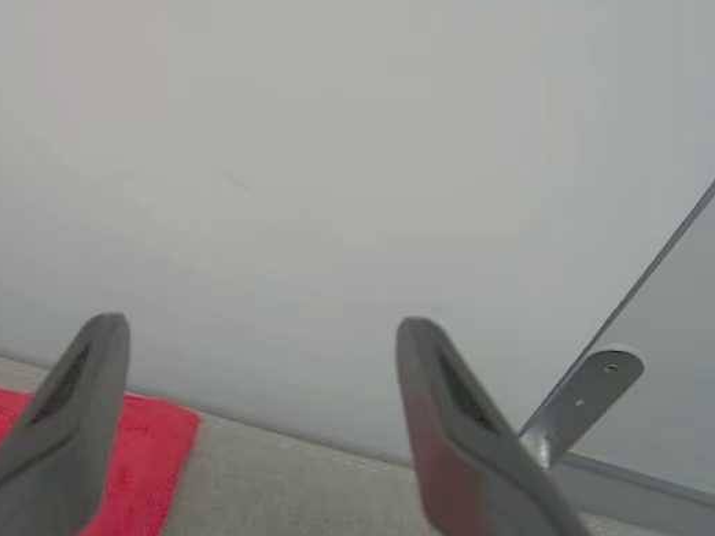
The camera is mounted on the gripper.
- I want to know how far point 437,25 is from point 537,118.
Options: 22 centimeters | 39 centimeters | 13 centimeters | 7 centimeters
- 7 centimeters
- Not the pixel distance, the real one: how far is point 383,3 from point 202,474?
Options: 23 centimeters | 81 centimeters | 43 centimeters
- 23 centimeters
- Tell me the distance between the camera and point 379,528.
Options: 54 centimeters | 31 centimeters
- 31 centimeters
